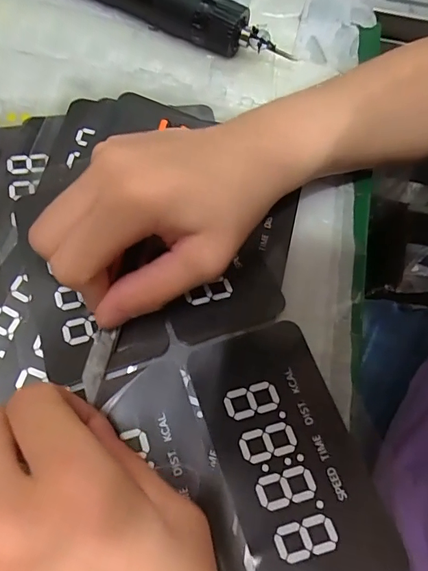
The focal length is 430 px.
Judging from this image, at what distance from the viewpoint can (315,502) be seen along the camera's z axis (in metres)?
0.192

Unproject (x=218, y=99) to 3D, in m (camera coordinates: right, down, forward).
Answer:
(0.003, -0.124, 0.282)

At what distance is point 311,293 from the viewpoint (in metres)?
0.239

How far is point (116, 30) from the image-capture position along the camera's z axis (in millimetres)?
301

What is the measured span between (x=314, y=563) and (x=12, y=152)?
257mm

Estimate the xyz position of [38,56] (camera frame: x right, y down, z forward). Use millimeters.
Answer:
(-119, -156, 281)

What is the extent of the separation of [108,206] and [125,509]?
105 mm

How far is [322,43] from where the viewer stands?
31.5cm

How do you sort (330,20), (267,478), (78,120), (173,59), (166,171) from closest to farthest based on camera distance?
(166,171) < (267,478) < (78,120) < (173,59) < (330,20)

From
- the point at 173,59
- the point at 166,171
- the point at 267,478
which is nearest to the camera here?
the point at 166,171

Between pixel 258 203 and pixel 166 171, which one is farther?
pixel 258 203

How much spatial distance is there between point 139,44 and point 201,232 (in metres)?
0.193

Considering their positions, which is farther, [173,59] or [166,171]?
[173,59]

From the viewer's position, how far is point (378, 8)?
1.141 ft

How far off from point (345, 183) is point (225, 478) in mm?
185

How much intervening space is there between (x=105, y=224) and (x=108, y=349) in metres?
0.065

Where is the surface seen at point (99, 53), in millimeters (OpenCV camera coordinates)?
(-79, -160, 287)

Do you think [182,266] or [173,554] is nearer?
[173,554]

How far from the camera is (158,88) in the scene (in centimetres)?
27.7

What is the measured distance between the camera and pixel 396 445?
14.77 inches

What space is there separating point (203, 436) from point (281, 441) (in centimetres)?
3.5

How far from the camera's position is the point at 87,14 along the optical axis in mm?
302

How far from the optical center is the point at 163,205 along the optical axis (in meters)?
0.171
